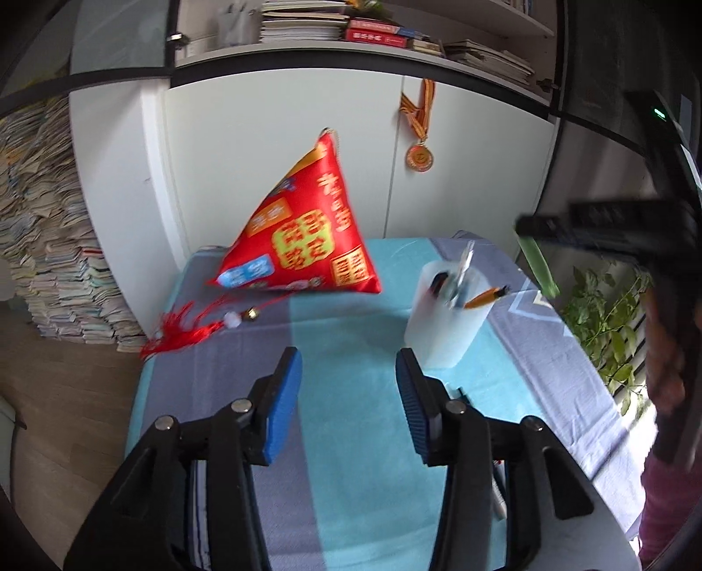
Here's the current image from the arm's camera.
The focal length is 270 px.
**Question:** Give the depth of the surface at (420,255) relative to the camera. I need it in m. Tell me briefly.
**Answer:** Roughly 0.439 metres from the viewpoint.

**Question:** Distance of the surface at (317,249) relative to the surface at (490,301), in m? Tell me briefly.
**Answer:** 0.182 metres

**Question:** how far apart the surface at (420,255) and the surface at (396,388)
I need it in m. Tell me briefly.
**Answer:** That's roughly 0.251 metres.

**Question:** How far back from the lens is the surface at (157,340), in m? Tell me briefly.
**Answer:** Around 0.258 metres.

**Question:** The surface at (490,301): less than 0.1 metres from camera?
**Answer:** no

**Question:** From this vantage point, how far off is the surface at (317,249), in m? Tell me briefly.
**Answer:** 0.288 metres.

